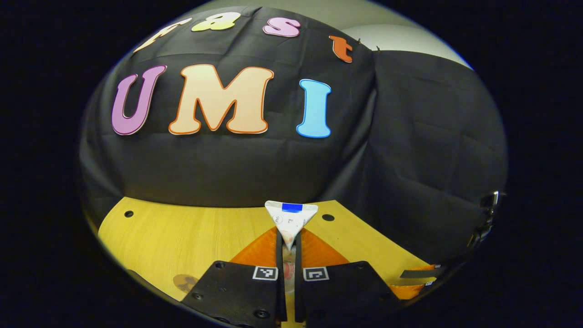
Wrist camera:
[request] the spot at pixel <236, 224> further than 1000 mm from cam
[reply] no
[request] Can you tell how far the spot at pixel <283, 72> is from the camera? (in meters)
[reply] 0.449
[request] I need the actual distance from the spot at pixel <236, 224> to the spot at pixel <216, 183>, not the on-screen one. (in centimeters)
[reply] 18.7
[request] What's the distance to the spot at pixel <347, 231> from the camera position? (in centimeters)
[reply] 46.9
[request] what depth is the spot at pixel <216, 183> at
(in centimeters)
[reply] 49.3
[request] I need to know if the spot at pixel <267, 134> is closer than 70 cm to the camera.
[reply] yes
